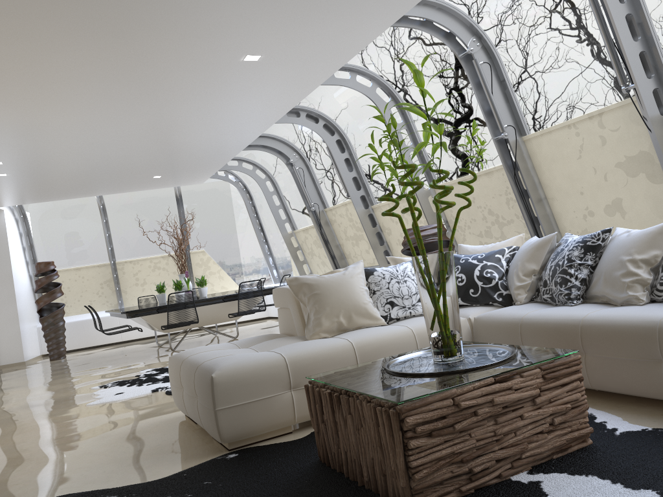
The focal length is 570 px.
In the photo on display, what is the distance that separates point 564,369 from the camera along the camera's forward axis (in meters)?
2.49

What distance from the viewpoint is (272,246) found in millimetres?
12752

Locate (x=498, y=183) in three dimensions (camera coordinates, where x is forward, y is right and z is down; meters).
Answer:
(6.17, 1.79, -0.70)

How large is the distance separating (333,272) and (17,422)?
3.23 metres

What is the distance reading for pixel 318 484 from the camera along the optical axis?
2.54 meters

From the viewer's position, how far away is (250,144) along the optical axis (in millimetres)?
9352

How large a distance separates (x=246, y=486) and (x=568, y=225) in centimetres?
424

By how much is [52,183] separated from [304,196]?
13.2 feet

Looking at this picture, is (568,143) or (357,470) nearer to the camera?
(357,470)

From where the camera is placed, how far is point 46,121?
6016 mm

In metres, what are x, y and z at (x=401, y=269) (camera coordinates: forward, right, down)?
(4.35, 0.53, 0.16)

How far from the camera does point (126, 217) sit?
1208 centimetres

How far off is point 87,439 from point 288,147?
6.44 metres

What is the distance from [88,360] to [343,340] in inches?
287

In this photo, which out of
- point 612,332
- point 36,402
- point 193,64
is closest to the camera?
point 612,332

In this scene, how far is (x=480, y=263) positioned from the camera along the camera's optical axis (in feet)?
14.3

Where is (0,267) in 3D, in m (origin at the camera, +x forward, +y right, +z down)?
(10.63, -6.12, 0.35)

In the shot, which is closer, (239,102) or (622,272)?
(622,272)

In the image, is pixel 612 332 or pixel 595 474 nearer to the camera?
pixel 595 474

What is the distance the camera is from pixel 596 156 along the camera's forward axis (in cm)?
505

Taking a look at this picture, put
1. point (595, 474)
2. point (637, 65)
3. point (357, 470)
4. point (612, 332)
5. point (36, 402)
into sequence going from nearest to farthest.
1. point (595, 474)
2. point (357, 470)
3. point (612, 332)
4. point (637, 65)
5. point (36, 402)

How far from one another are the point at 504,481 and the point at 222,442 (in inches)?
63.7

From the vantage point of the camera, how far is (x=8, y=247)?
10.7m
